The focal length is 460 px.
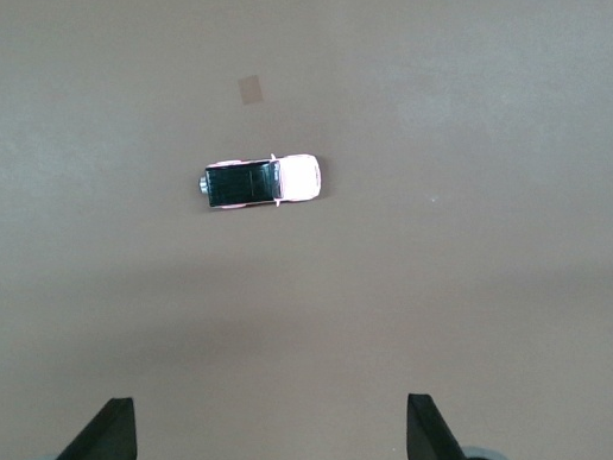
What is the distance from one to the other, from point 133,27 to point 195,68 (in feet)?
0.272

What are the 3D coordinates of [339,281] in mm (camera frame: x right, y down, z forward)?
(39, 61, 553)

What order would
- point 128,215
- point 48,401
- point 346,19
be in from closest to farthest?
point 346,19
point 128,215
point 48,401

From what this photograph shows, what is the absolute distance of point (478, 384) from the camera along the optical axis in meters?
0.565

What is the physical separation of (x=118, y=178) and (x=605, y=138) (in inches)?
22.19

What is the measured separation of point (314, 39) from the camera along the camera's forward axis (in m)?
0.515

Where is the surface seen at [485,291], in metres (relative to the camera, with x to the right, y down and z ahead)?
(0.213, 0.074, 0.549)

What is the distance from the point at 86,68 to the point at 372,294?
42.6 centimetres

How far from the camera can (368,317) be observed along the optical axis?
1.832 feet

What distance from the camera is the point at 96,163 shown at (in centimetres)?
54.2

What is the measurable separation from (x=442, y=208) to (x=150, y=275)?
359 mm

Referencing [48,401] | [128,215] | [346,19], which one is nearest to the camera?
[346,19]

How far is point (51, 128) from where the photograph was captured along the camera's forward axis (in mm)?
538

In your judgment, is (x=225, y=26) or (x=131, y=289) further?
(x=131, y=289)

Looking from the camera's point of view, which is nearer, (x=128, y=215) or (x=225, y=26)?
(x=225, y=26)

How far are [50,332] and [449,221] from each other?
1.676 ft

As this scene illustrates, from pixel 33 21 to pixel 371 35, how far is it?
15.15 inches

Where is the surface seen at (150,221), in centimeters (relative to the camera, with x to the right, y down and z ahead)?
(-18.7, -1.0, 55.1)

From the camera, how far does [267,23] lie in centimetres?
51.4

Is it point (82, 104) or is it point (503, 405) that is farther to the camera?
point (503, 405)

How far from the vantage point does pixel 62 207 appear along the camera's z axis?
55.1 cm

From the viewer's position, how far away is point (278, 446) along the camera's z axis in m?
0.586

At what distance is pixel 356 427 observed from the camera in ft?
1.899
